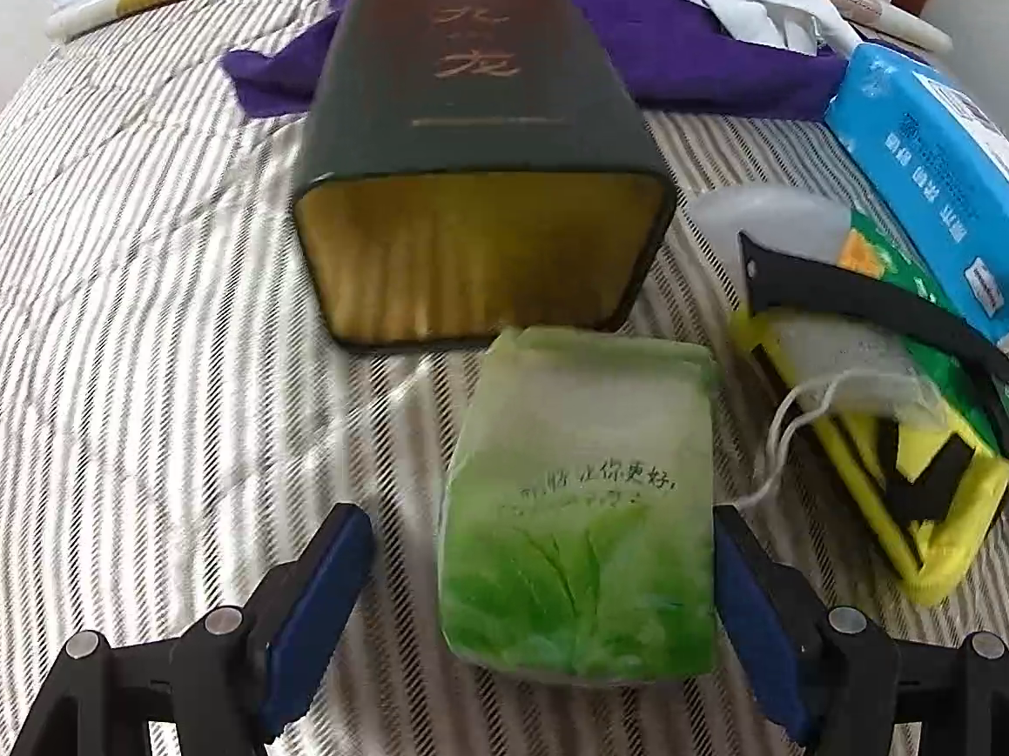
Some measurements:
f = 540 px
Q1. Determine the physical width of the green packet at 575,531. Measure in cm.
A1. 6

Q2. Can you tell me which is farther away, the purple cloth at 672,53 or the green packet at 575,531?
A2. purple cloth

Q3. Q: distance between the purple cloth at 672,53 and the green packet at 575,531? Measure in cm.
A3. 20

